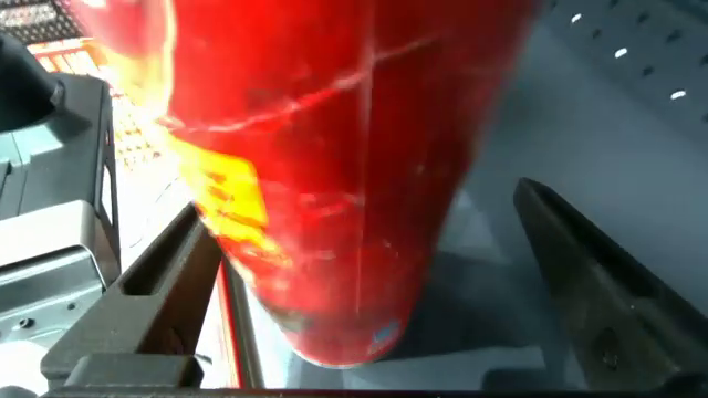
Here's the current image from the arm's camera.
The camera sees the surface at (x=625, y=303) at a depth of 7.4 cm.
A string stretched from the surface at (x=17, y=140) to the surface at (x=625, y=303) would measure 47.9 cm.
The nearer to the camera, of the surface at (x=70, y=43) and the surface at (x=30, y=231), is the surface at (x=30, y=231).
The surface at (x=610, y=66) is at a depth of 29.9 cm.
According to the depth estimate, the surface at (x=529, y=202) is 11.1 cm from the camera.
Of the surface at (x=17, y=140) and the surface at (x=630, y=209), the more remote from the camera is the surface at (x=17, y=140).
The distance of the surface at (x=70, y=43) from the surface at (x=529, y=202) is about 66.7 cm.
